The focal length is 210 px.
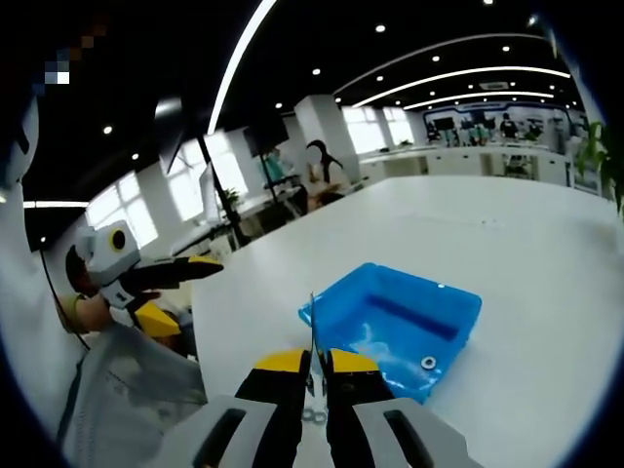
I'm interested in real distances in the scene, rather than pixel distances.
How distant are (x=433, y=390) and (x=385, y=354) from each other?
0.227 feet

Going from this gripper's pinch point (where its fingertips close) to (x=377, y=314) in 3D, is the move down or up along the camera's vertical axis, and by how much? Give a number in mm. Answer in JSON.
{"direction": "down", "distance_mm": 22}

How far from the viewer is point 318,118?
3353 millimetres

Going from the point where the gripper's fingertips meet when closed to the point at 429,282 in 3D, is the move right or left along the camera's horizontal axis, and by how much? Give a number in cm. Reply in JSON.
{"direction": "right", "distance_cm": 12.0}

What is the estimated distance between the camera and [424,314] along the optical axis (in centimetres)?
21.0

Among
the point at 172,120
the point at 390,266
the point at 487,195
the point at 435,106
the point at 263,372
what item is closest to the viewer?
the point at 263,372

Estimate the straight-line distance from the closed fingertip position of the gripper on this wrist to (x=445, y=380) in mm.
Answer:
134

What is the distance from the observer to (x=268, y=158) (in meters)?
1.78

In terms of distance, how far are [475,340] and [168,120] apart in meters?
1.07

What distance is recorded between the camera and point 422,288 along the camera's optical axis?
0.20 meters

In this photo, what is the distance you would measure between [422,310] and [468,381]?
4.16 inches

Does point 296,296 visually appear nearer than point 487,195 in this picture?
Yes

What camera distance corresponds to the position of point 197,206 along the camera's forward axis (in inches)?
141.21

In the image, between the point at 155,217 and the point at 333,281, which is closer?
the point at 333,281

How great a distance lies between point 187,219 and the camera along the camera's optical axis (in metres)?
3.52

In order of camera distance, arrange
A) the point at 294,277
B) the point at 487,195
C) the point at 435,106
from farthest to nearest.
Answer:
the point at 435,106 > the point at 487,195 > the point at 294,277

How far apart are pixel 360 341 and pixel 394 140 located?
6.49 meters

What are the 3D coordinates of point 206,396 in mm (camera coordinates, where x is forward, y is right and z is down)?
(207, -154, 209)

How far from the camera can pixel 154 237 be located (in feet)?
10.53

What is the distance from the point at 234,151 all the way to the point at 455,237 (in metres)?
4.46

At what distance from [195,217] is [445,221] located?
13.846 ft

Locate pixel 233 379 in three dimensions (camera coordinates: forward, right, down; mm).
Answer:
(213, -105, 169)

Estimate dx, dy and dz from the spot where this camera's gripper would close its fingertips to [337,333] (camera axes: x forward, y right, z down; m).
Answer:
(0.116, 0.025, 0.044)

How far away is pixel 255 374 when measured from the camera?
69mm

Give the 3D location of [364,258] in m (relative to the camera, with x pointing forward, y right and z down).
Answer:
(0.396, 0.097, 0.018)

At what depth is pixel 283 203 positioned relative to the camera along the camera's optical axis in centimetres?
231.9
